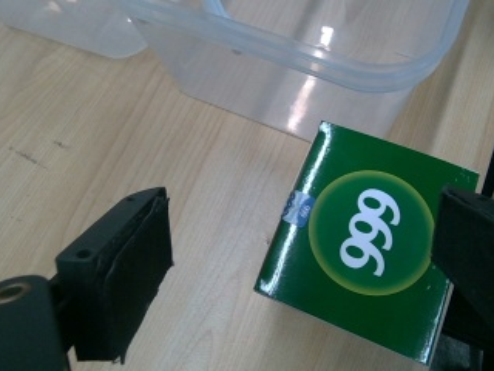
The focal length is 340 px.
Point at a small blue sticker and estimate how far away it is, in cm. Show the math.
Pixel: (300, 204)
Endpoints: (292, 223), (304, 194)
Size in pixels = √((304 - 292)² + (223 - 194)²) = 31 px
Real size ≈ 1.4 cm
Distance from the camera = focal length · real size / size in pixels = 340 · 1.4 / 31 = 15.4 cm
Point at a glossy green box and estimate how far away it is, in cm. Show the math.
Pixel: (349, 269)
Endpoints: (341, 326), (409, 150)
Size in pixels = √((409 - 341)² + (326 - 150)²) = 189 px
Real size ≈ 8.5 cm
Distance from the camera = focal length · real size / size in pixels = 340 · 8.5 / 189 = 15.3 cm
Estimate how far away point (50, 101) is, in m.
0.27
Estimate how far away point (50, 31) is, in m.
0.28
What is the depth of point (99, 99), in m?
0.27
